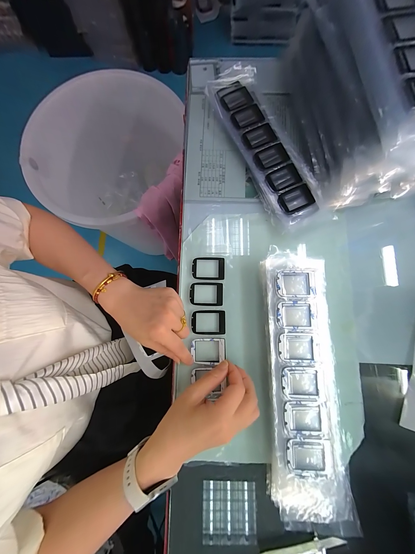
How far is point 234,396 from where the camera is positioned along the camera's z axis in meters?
0.22

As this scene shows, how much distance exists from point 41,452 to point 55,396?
0.05 m

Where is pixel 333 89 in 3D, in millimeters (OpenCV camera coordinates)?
(180, -268, 275)

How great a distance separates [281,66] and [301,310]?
46.2 cm

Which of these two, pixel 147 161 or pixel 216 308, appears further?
pixel 147 161

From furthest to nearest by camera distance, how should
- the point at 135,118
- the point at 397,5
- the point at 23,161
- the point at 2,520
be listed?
the point at 135,118, the point at 23,161, the point at 397,5, the point at 2,520

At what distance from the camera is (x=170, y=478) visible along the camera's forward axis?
218 millimetres

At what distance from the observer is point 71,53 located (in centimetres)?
130.7

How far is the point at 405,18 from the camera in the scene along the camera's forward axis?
224mm

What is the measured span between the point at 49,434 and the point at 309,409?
0.943 ft

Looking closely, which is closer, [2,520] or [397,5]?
[2,520]

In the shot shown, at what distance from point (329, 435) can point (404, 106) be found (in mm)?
376

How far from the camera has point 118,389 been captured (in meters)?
0.39

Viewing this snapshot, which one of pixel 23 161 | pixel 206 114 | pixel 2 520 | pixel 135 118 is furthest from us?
pixel 135 118

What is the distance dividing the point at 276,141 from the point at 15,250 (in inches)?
16.69

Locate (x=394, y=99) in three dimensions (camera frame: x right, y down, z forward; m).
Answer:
(0.201, -0.190, 0.206)

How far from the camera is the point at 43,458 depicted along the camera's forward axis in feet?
0.62

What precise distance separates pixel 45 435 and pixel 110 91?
90.3 cm

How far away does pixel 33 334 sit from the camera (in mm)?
193

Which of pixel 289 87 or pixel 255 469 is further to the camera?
pixel 289 87

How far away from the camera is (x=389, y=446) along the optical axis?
0.34 meters

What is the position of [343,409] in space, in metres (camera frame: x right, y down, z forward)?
(0.198, 0.193, 0.280)

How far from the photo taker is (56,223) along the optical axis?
308 millimetres
